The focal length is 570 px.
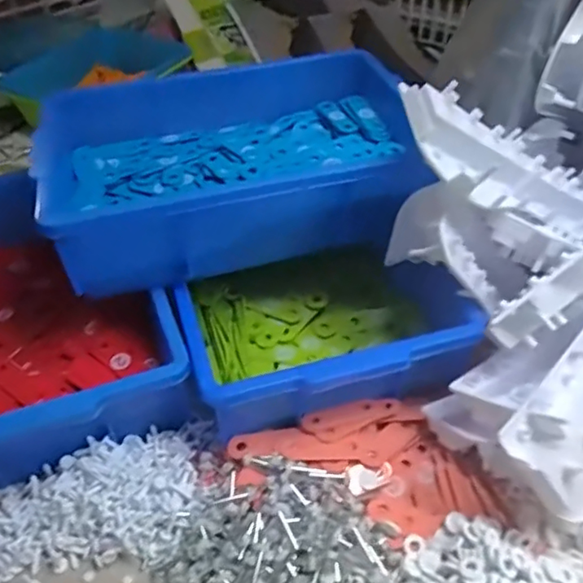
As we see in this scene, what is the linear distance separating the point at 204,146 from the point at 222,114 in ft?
0.19

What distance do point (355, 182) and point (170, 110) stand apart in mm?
267

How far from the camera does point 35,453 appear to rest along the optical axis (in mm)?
459

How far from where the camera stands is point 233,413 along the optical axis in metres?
0.45

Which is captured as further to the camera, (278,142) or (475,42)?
(278,142)

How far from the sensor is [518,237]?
1.501ft

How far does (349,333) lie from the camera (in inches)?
23.01

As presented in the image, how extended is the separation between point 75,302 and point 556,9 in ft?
1.75

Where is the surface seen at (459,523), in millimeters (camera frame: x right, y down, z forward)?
(126, 174, 426)

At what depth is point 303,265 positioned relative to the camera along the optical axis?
25.26 inches

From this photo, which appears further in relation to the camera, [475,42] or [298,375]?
[475,42]

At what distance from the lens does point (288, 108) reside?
2.228 feet

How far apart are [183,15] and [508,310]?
0.92 m

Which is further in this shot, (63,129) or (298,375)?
(63,129)

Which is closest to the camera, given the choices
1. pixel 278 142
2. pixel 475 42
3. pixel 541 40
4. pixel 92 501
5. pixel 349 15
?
pixel 92 501

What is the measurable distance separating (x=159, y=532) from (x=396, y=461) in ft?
0.65

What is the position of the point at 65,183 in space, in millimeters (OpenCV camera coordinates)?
(-237, -113, 597)

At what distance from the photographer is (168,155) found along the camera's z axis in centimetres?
63.5

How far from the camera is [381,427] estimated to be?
50.0cm

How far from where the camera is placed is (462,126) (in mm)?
447

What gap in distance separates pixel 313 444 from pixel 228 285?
21.0 cm

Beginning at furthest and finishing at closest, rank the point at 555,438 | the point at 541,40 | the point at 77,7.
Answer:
the point at 77,7 → the point at 541,40 → the point at 555,438

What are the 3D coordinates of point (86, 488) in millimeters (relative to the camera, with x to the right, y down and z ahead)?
(-163, 157, 454)
